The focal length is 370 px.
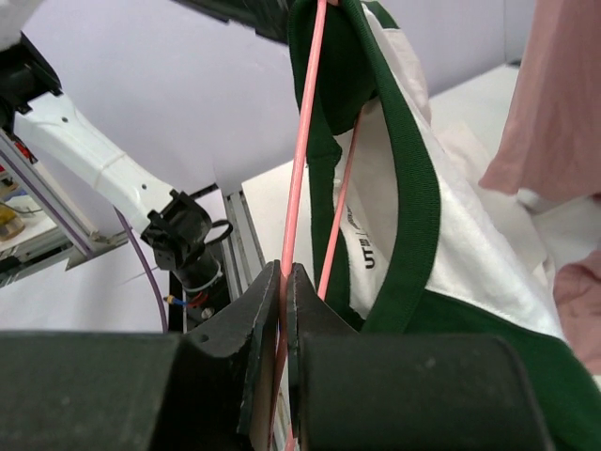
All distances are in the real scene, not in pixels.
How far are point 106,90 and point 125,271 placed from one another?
0.342m

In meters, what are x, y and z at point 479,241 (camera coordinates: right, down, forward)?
(0.091, 0.005, 0.187)

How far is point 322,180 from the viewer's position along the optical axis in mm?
207

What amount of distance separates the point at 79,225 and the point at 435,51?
863 millimetres

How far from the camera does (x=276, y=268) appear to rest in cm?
13.5

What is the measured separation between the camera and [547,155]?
1.002 feet

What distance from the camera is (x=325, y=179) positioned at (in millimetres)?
207

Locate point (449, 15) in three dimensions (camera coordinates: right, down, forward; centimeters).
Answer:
(32.0, -46.5, 78.4)

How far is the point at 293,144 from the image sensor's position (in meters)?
0.841

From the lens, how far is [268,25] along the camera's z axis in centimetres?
17.2

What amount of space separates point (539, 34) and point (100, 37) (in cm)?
67.6

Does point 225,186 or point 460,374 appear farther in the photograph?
point 225,186

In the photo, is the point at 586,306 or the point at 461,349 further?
the point at 586,306

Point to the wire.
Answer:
(299, 141)

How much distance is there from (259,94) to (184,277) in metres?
0.429

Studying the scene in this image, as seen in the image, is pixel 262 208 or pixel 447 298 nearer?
pixel 447 298

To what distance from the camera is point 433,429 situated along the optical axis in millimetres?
30

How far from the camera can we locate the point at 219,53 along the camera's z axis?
0.706 meters
